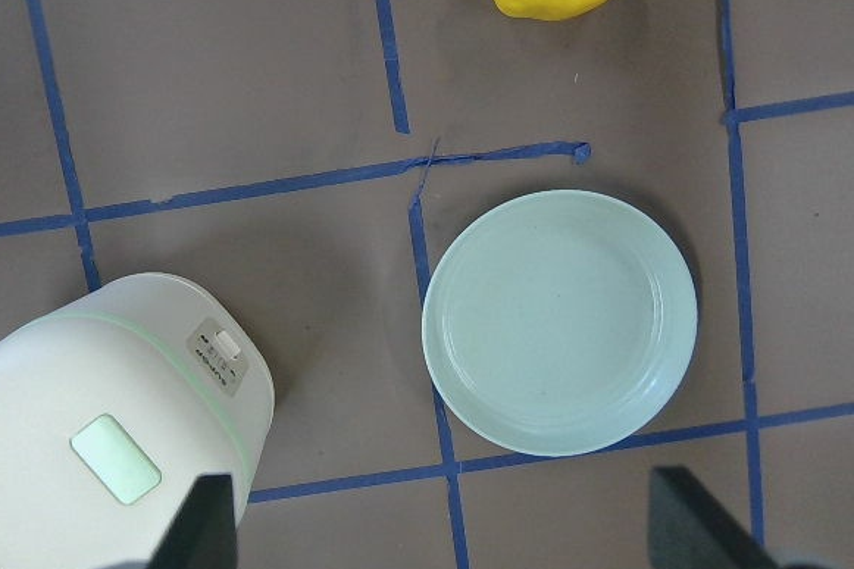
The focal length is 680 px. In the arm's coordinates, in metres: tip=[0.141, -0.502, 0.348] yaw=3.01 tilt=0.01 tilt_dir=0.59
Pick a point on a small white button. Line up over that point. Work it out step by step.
Small white button: pixel (225, 347)
Going straight down, the gripper lands at: (408, 269)
Error right in the picture ≈ -0.118 m
Error up in the picture ≈ -0.036 m
Picture right, in the arm's axes = (cos(yaw), sin(yaw)) = (cos(3.01), sin(3.01)) = (-0.991, 0.131)
Picture up, in the arm's axes = (-sin(yaw), cos(yaw)) = (-0.131, -0.991)
Move = error right · picture right + error up · picture up = -0.118 · (-0.991, 0.131) + (-0.036) · (-0.131, -0.991) = (0.122, 0.020) m
New position = tip + move = (0.141, -0.502) + (0.122, 0.020) = (0.263, -0.482) m
Distance to move = √(0.122² + 0.020²) = 0.124 m
Lined up before the move (within 0.02 m)? 0.124 ≥ 0.02, so no
